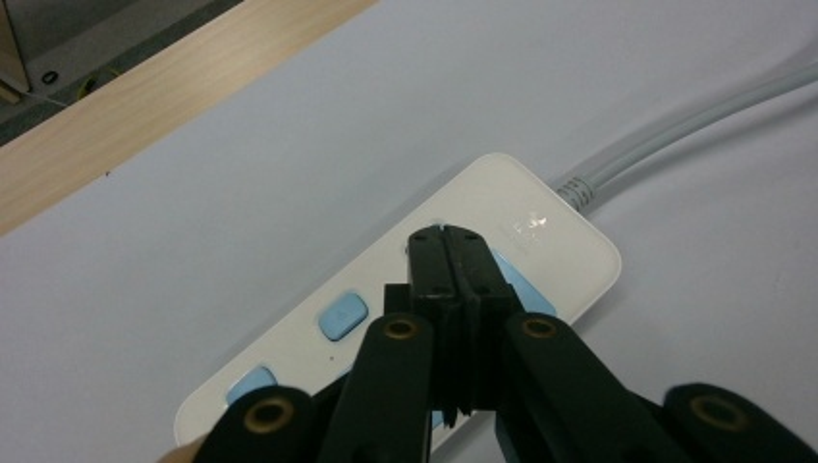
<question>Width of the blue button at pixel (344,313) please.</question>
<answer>1.2 cm</answer>
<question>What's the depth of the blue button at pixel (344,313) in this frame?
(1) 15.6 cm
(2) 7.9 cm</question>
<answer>1</answer>
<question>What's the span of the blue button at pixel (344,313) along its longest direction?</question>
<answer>1.8 cm</answer>
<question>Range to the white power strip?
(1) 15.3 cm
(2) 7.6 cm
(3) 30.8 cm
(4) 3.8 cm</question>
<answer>1</answer>
